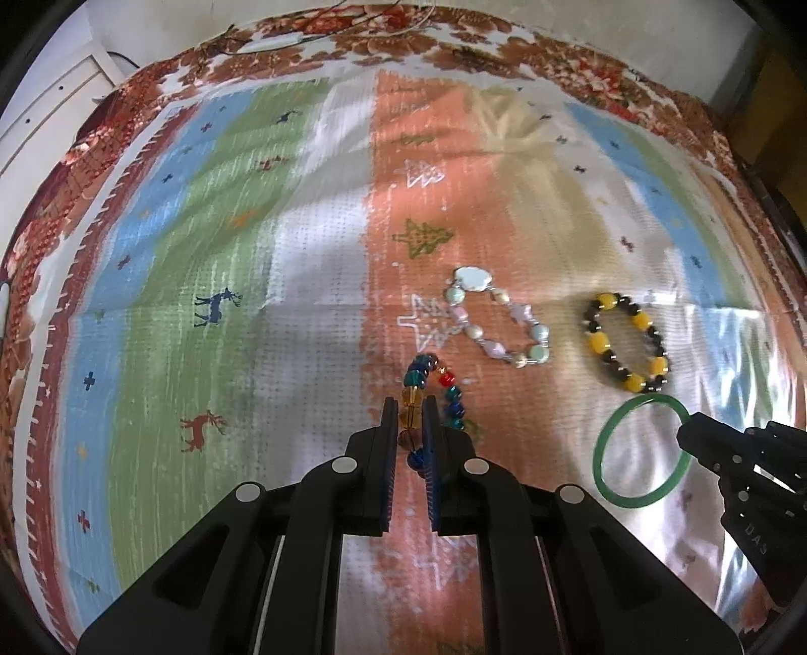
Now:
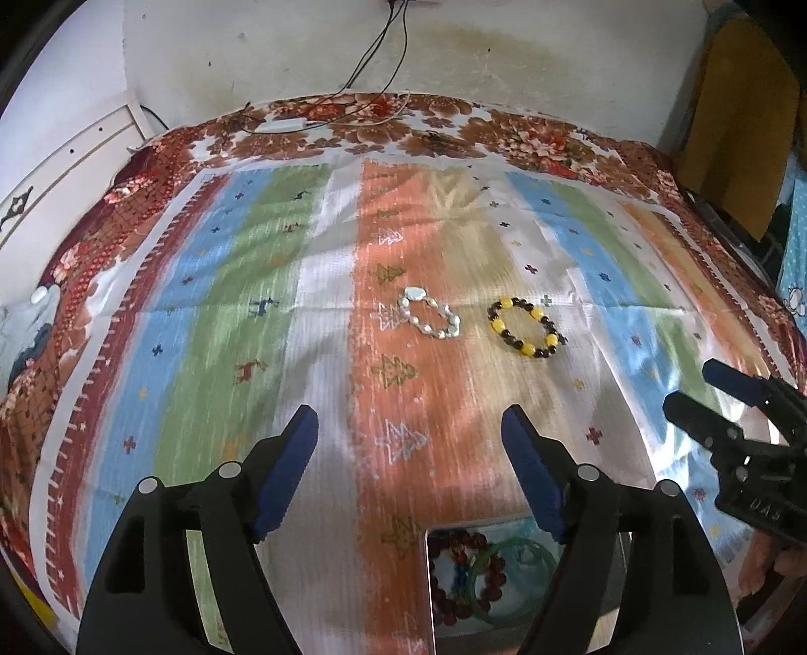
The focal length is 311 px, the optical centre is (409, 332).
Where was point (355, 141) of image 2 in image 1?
[366, 53]
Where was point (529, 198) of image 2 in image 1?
[598, 139]
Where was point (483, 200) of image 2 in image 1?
[547, 133]
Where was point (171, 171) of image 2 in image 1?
[135, 113]
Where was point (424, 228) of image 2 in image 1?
[475, 164]
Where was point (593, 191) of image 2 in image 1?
[657, 141]
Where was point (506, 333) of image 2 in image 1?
[609, 356]
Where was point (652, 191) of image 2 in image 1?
[709, 152]
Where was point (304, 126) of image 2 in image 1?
[300, 40]
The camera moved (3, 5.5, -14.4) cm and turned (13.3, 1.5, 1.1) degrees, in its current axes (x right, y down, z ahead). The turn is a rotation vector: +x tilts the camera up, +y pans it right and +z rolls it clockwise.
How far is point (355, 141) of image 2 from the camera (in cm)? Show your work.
Same point in image 1: (366, 53)
Lens distortion: too large to triangulate
Depth ≈ 63.7 cm
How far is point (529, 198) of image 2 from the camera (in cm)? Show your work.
Same point in image 1: (598, 139)
Lens distortion: too large to triangulate
Depth ≈ 53.8 cm
